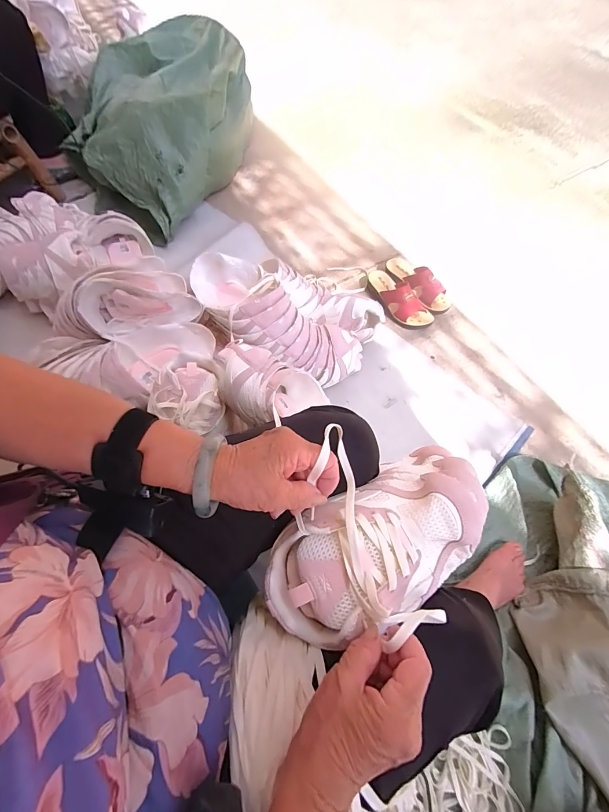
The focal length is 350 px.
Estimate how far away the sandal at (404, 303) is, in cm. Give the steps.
Opposite edges: (373, 269), (421, 328)
True span: about 20.9 cm
Span in pixels = sqrt((421 - 373)^2 + (328 - 269)^2) = 76 px
Depth = focal length * true span / span in pixels = 350 * 20.9 / 76 = 96.2 cm
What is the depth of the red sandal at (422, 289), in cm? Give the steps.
Opposite edges: (392, 258), (449, 309)
True span: about 22.0 cm
Span in pixels = sqrt((449 - 392)^2 + (309 - 258)^2) = 76 px
Depth = focal length * true span / span in pixels = 350 * 22.0 / 76 = 101.3 cm
